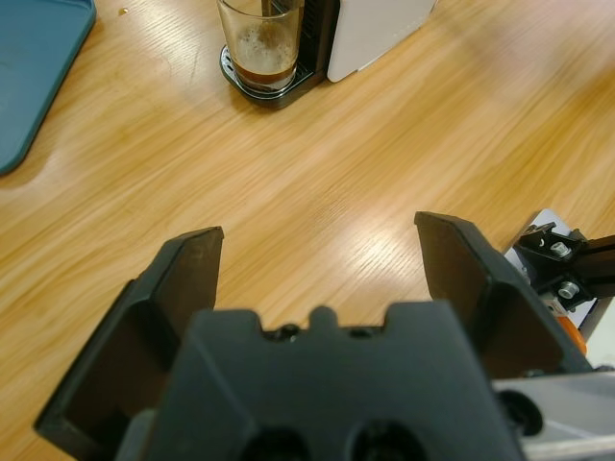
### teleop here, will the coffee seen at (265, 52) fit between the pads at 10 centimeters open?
yes

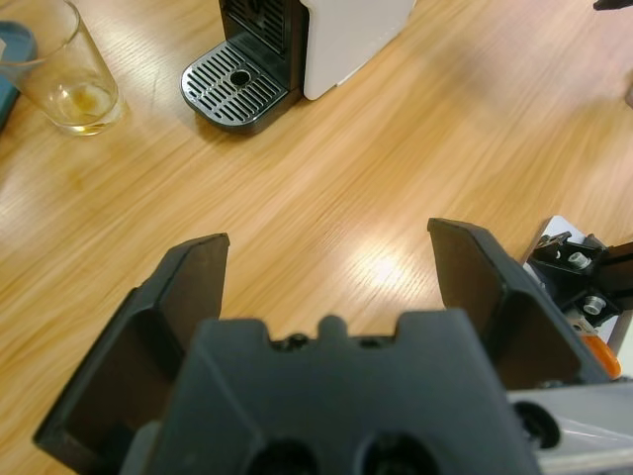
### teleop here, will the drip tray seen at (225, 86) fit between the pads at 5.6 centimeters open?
no

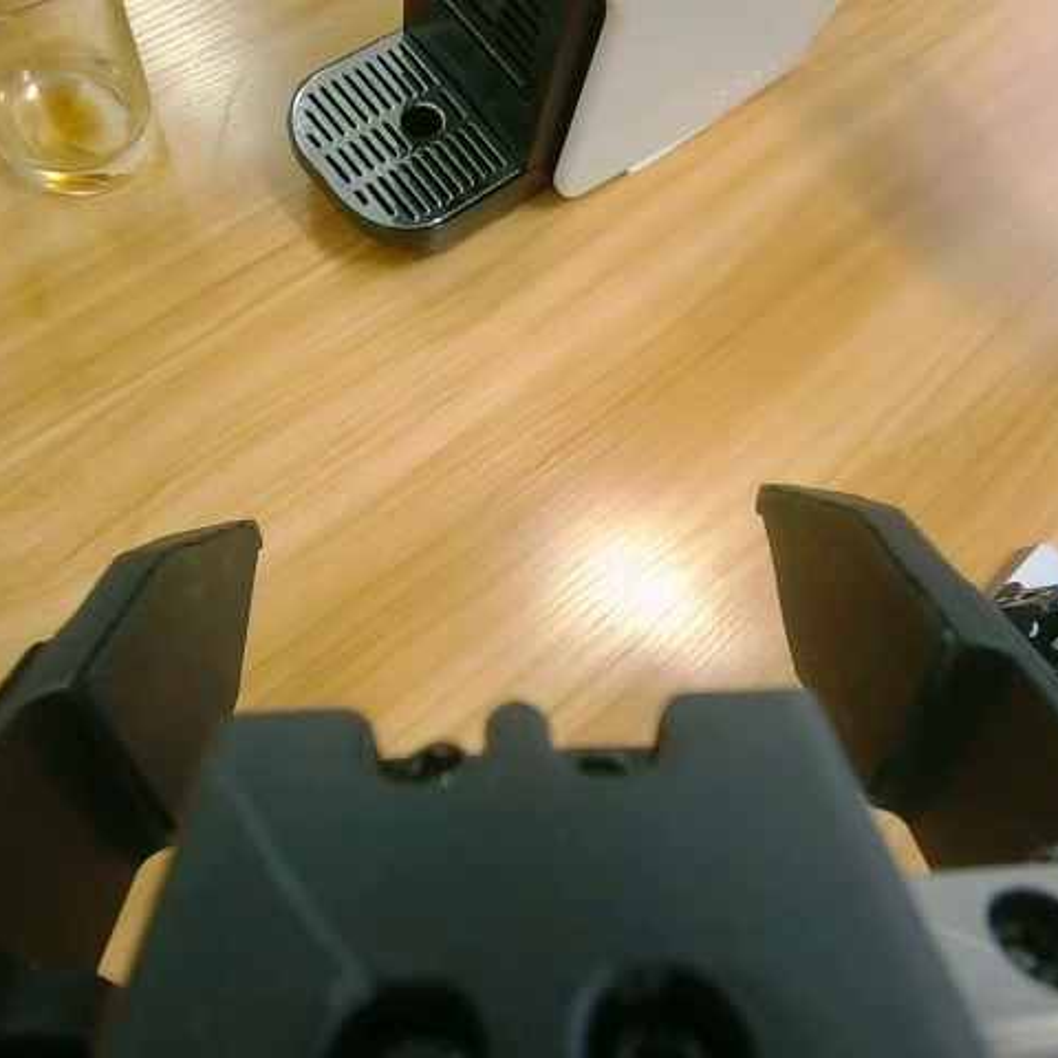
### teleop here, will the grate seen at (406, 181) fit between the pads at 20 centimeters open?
yes

